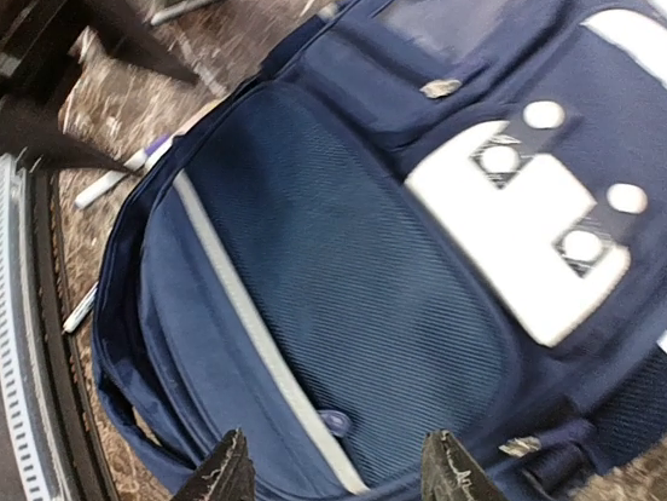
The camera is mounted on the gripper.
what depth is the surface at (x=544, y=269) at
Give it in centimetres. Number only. 17.7
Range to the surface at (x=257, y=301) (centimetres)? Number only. 22.2
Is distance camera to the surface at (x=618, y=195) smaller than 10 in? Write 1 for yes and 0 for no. 1
